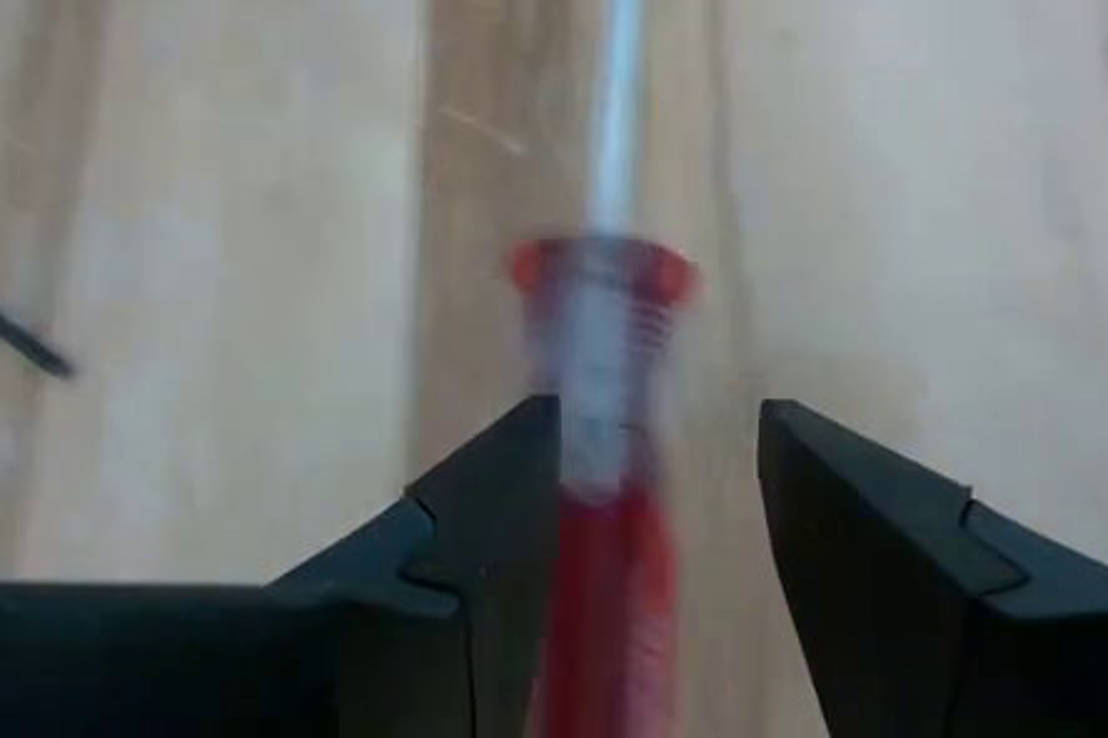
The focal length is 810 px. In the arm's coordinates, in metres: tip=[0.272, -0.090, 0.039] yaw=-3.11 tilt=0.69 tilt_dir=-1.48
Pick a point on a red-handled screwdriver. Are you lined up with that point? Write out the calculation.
Red-handled screwdriver: pixel (602, 464)
Spot straight below the gripper: (656, 471)
Gap right in the picture ≈ -0.009 m
Gap up in the picture ≈ 0.001 m
Picture right, in the arm's axes = (cos(yaw), sin(yaw)) = (cos(-3.11), sin(-3.11)) = (-1.000, -0.032)
Picture up, in the arm's axes = (-sin(yaw), cos(yaw)) = (0.032, -1.000)
Move = gap right × picture right + gap up × picture up = -0.009 × (-1.000, -0.032) + 0.001 × (0.032, -1.000) = (0.009, -0.001) m
New position = tip + move = (0.272, -0.090) + (0.009, -0.001) = (0.281, -0.091) m
Distance to move = √(0.009² + (-0.001)²) = 0.009 m
Lined up (within 0.02 m)? 0.009 < 0.02, so yes
